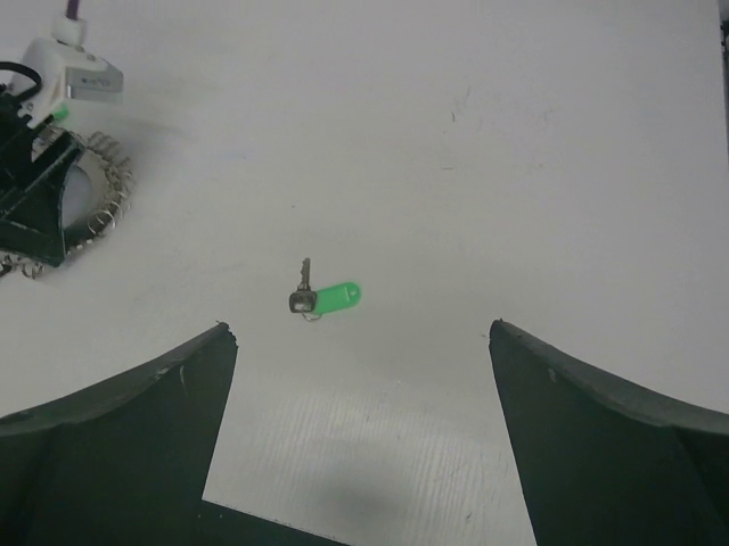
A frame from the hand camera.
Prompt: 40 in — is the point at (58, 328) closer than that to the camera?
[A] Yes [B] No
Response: [A] Yes

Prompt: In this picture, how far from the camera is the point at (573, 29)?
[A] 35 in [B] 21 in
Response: [B] 21 in

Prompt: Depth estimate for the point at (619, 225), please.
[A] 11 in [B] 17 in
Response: [B] 17 in

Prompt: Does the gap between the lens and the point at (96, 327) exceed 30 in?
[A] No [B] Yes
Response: [A] No

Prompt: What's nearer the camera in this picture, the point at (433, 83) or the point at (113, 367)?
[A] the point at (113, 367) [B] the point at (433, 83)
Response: [A] the point at (113, 367)

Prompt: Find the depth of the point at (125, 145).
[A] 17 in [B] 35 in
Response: [A] 17 in

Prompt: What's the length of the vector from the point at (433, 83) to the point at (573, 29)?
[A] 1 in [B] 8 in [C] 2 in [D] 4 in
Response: [B] 8 in

